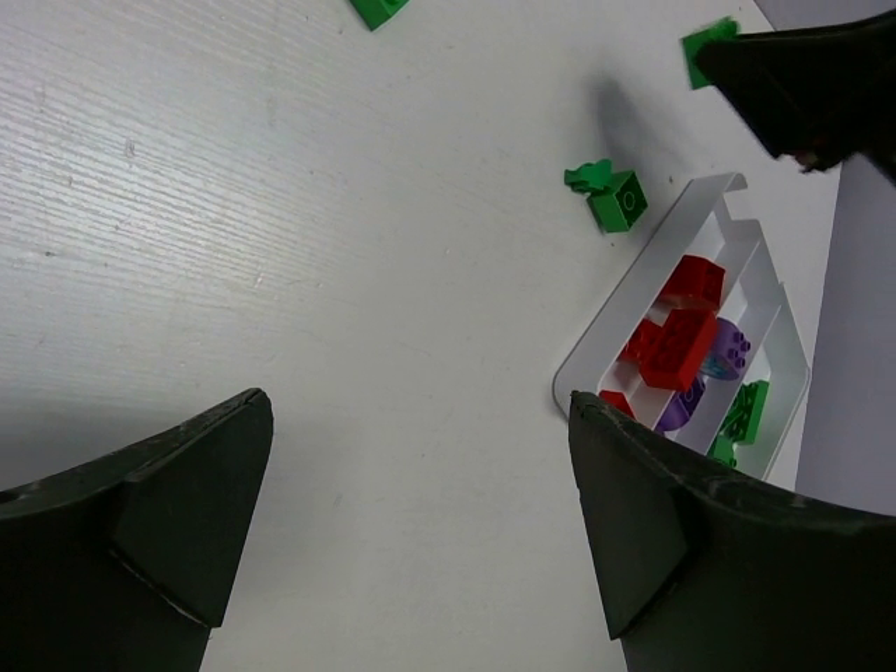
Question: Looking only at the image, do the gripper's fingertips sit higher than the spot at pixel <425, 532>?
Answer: yes

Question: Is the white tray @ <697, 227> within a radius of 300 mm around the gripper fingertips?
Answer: no

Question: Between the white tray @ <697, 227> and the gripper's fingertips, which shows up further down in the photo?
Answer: the gripper's fingertips

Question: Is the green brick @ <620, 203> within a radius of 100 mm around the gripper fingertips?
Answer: no

